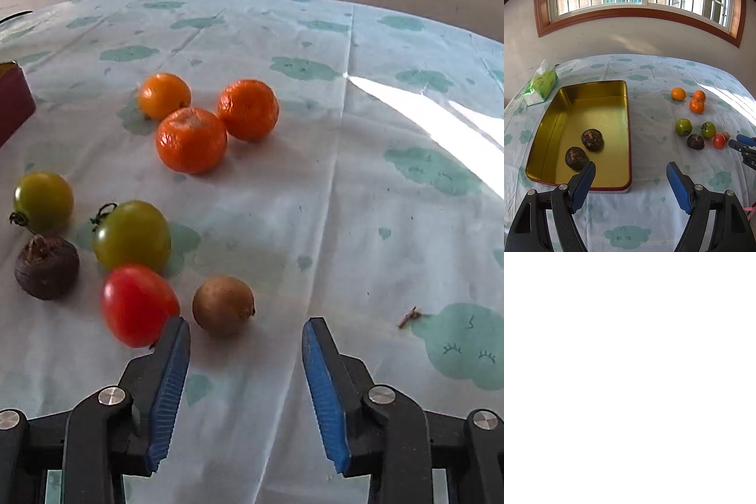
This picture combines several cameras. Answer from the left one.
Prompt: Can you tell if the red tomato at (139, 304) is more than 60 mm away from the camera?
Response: yes

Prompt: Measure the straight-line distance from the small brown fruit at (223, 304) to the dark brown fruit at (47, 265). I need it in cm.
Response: Approximately 8.8 cm.

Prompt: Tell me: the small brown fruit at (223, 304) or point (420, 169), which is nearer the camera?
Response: The small brown fruit at (223, 304) sits closer.

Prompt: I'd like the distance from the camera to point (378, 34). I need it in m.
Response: The camera is 0.354 m from point (378, 34).

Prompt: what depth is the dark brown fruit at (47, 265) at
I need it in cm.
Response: Somewhere near 15.2 cm.

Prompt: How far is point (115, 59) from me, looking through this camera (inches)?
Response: It's about 12.5 in away.

